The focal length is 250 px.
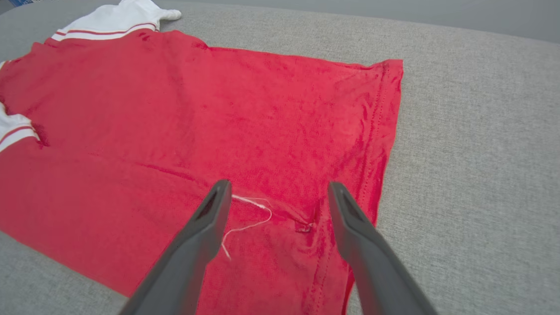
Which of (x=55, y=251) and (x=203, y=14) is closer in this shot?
(x=55, y=251)

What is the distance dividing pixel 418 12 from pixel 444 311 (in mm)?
457

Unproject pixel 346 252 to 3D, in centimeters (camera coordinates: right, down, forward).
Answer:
(2.3, 3.2, 8.3)

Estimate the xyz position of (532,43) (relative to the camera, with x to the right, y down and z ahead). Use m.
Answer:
(0.264, -0.119, 0.254)

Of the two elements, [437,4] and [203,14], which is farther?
[437,4]

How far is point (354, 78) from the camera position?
222 millimetres

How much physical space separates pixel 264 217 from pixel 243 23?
0.244m

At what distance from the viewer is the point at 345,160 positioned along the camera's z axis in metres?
0.183

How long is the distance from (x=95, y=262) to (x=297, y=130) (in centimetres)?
17.9

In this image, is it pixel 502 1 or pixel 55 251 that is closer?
pixel 55 251

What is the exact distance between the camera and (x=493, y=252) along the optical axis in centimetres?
15.0

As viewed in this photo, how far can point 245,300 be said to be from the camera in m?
0.145

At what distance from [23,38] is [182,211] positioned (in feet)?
1.337

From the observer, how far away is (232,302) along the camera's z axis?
14.5cm

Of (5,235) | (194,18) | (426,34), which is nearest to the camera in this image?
(5,235)

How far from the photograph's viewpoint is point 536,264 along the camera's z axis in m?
0.145

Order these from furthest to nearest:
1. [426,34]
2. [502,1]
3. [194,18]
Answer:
1. [502,1]
2. [194,18]
3. [426,34]

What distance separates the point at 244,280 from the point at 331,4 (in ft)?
1.602

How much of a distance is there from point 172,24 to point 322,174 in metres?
0.279

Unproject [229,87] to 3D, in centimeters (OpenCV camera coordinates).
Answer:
(-4.8, -6.6, 23.1)

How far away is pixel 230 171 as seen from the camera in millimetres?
186

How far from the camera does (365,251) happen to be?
74 mm

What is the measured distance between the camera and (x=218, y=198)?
8.9 cm
